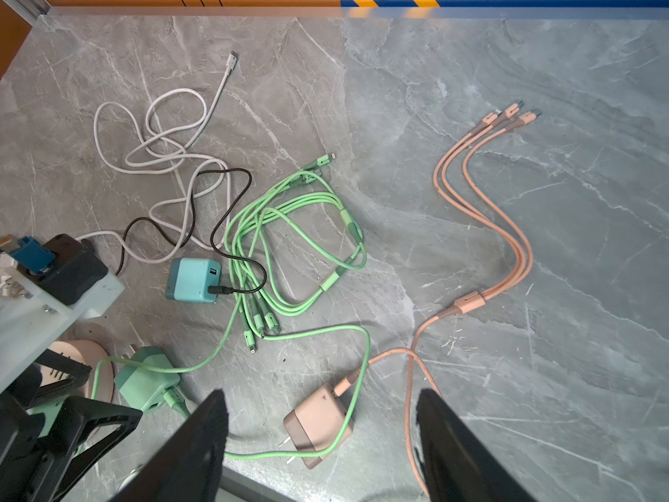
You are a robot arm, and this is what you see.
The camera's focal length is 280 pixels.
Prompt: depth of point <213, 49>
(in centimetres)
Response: around 39.2 centimetres

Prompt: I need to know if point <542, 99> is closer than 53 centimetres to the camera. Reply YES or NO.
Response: YES

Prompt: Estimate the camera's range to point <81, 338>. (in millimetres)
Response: around 311 millimetres

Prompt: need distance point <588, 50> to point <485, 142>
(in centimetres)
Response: around 14.8 centimetres

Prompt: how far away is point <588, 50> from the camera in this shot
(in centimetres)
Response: around 30.5 centimetres

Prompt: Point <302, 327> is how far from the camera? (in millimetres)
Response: around 278 millimetres

